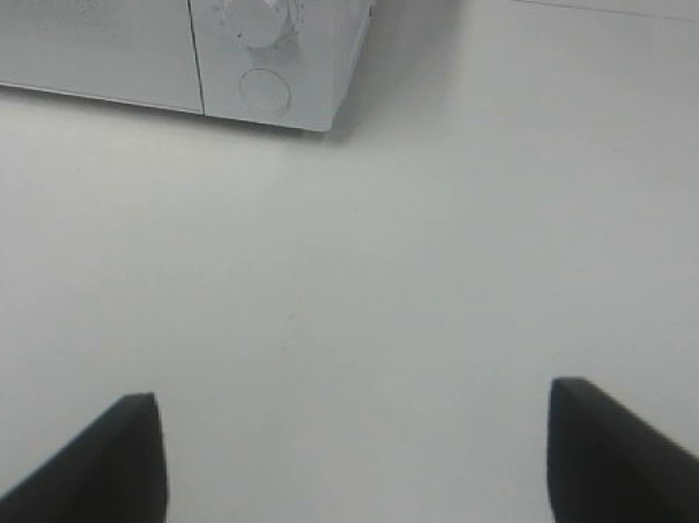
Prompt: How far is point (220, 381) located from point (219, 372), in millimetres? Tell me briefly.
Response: approx 6 millimetres

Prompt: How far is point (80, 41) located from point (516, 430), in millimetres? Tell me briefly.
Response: approx 378 millimetres

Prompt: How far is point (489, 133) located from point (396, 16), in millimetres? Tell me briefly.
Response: approx 175 millimetres

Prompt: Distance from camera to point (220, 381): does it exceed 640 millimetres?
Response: No.

